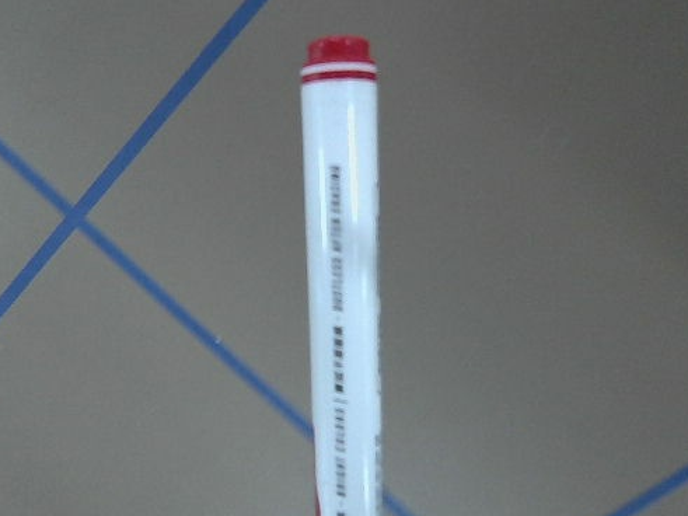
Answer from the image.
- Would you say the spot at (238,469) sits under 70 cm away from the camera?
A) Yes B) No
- A
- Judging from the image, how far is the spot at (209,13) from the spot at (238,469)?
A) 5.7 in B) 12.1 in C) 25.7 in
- B
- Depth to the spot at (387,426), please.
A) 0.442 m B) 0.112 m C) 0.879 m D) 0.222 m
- A
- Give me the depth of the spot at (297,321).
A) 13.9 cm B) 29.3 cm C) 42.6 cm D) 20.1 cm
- C
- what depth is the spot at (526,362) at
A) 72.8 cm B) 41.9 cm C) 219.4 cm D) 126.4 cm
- B
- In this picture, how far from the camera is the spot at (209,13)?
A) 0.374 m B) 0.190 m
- A
